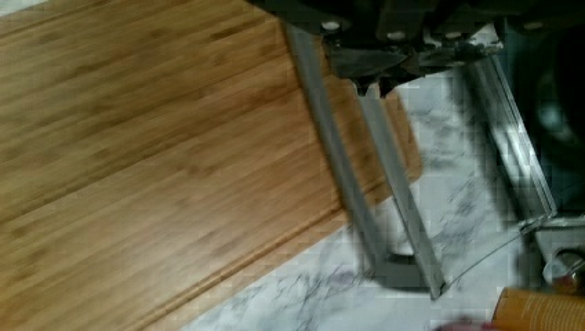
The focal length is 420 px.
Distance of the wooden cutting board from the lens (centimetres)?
around 36.4 cm
